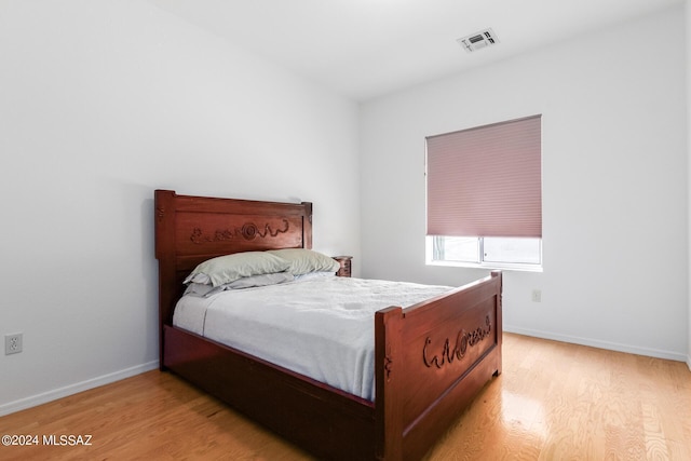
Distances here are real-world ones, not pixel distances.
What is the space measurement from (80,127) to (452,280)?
3.39 metres

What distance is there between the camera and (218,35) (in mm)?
2939

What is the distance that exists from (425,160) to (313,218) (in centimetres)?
143

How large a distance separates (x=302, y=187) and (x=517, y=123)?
2208 mm

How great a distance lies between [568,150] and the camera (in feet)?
9.87

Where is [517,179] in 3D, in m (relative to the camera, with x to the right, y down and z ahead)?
(1.64, -0.48, 3.29)

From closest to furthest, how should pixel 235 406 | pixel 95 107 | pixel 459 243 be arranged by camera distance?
pixel 235 406 < pixel 95 107 < pixel 459 243

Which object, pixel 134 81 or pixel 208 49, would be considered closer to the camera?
pixel 134 81

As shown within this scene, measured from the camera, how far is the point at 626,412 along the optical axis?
1880 millimetres

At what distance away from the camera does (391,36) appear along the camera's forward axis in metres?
2.93

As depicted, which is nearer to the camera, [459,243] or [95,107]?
[95,107]

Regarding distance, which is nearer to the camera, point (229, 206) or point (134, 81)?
point (134, 81)

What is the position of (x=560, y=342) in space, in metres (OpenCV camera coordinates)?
(1.89, 0.98, 3.03)

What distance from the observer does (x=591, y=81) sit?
2.90m

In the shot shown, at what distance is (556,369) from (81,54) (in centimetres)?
384

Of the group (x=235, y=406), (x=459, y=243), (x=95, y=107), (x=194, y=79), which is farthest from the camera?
(x=459, y=243)

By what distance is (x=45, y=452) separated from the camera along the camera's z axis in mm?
1591

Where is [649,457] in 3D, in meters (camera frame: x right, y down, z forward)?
(1.34, 1.00, 1.52)

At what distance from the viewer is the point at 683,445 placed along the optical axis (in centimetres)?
160

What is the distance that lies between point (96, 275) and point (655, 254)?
13.3 feet

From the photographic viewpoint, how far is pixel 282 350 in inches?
66.4

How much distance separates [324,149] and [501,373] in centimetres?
282

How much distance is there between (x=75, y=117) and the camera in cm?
217
